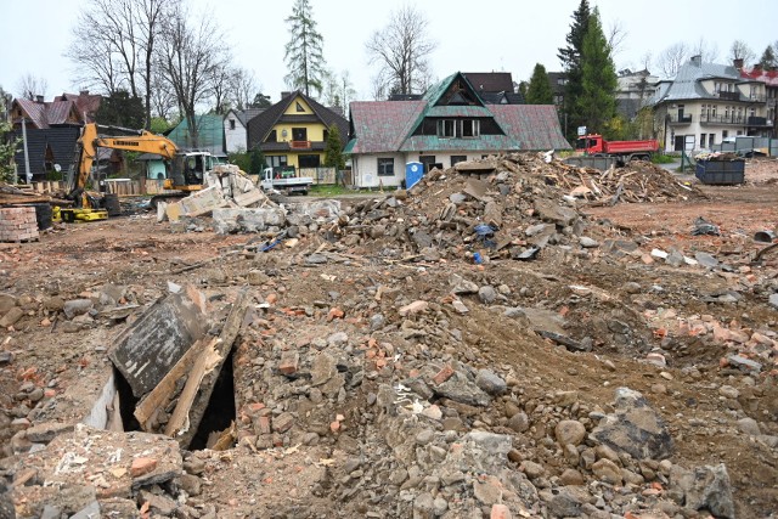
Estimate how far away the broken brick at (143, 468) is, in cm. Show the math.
Endpoints: (129, 471), (157, 461)
True size ≈ 20.5 cm
Size in the image = √((157 - 129)² + (471 - 461)²) = 30 px
Focal length ≈ 640 px
Distance from the camera = focal length × true size / size in the image = 640 × 20.5 / 30 = 437.3 cm
